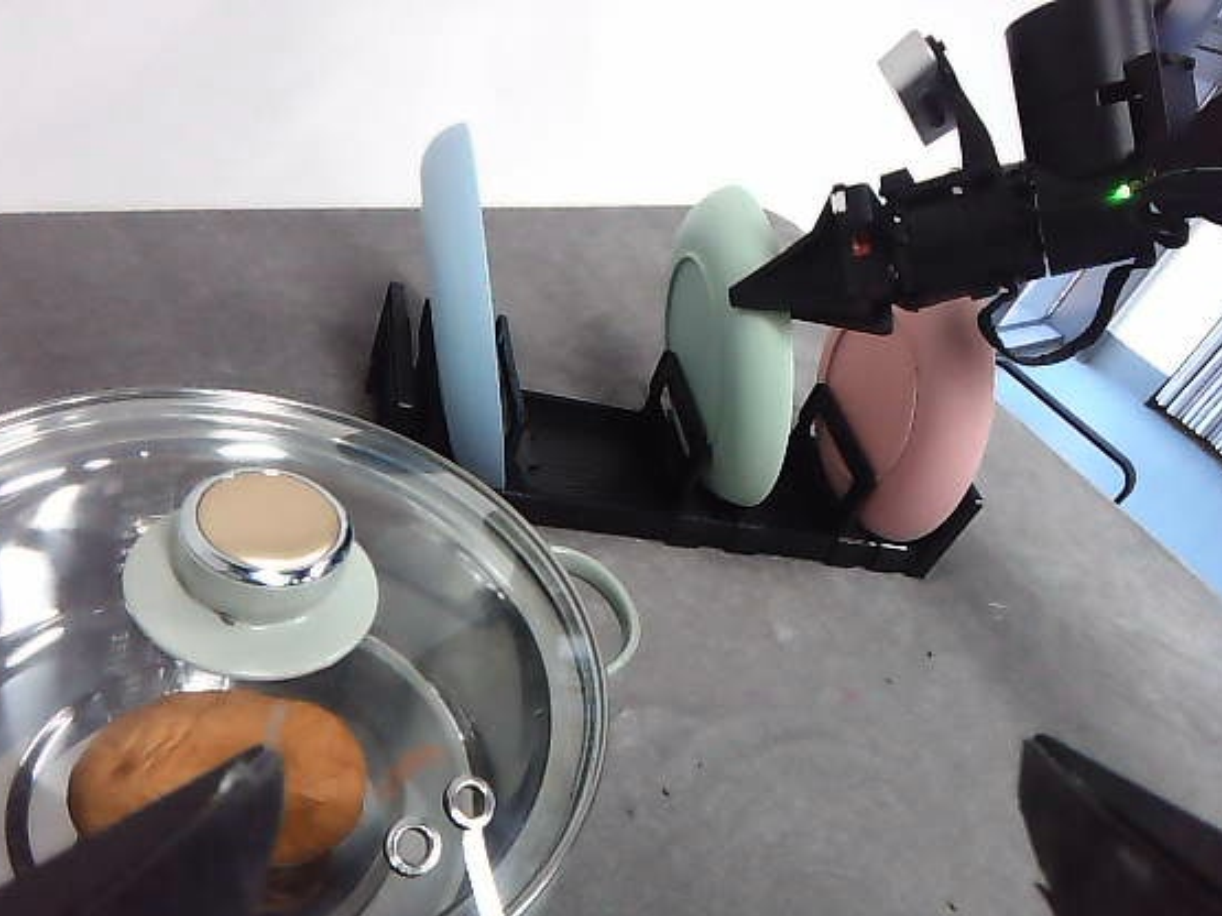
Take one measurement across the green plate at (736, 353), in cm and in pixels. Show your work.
Physical size ≈ 19.0 cm
Edges: (713, 191), (744, 504)
Size in the image = √((744 - 713)² + (504 - 191)²) = 315 px
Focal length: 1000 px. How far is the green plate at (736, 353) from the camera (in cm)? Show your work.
Distance = focal length × physical size / size in the image = 1000 × 19.0 / 315 = 60.3 cm
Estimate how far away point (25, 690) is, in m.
0.366
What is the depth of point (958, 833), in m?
0.571
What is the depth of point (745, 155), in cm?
107.3
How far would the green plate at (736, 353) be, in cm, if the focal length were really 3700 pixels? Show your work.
Distance = focal length × physical size / size in the image = 3700 × 19.0 / 315 = 223.2 cm
